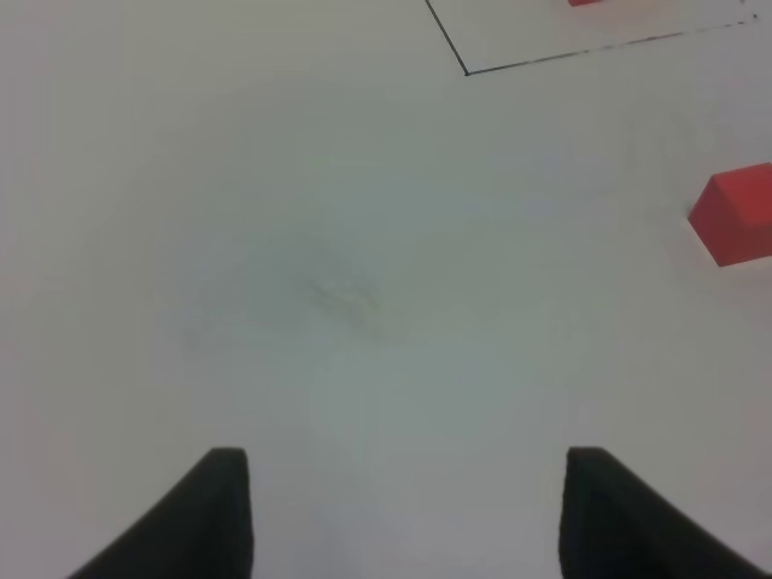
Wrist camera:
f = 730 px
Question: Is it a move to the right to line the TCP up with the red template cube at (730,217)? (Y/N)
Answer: Y

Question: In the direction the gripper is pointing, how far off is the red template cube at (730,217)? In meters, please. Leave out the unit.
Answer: 0.299

